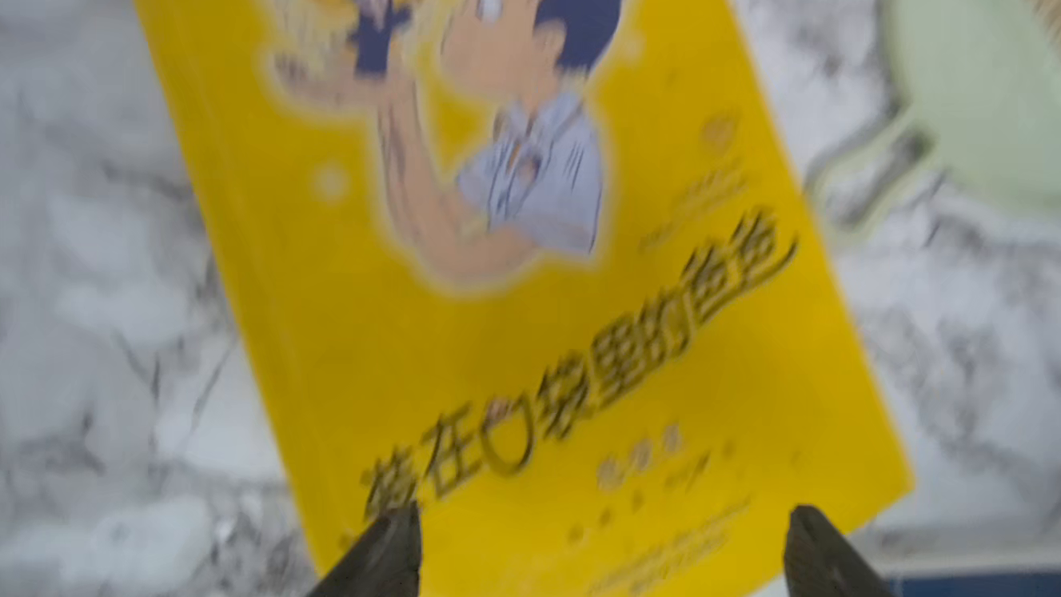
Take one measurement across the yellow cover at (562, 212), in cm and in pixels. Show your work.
Physical size ≈ 15.1 cm
Opposite edges: (237, 317), (778, 143)
Size in pixels = √((778 - 237)² + (317 - 143)²) = 568 px
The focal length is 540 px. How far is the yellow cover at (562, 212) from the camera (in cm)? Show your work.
Depth = focal length × physical size / size in pixels = 540 × 15.1 / 568 = 14.4 cm
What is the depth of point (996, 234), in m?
0.190
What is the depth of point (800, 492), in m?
0.151
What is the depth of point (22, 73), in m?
0.128
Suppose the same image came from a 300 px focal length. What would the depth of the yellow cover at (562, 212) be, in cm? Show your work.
Depth = focal length × physical size / size in pixels = 300 × 15.1 / 568 = 8.0 cm
